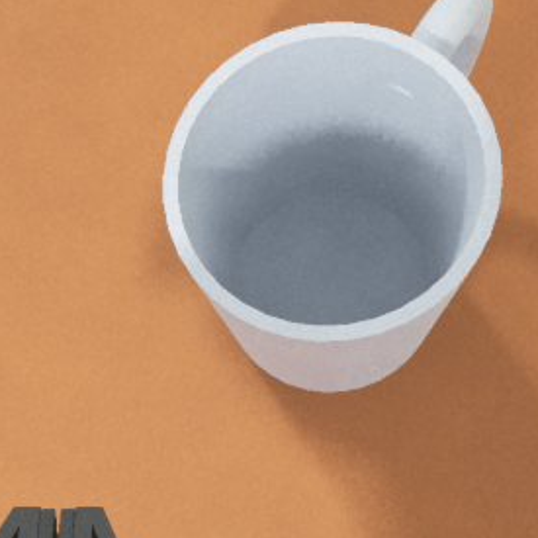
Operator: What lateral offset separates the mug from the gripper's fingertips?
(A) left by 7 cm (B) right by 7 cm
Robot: (B)
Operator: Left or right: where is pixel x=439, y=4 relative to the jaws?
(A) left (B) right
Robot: (B)
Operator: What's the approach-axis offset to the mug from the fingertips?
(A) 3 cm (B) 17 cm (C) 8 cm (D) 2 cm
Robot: (B)
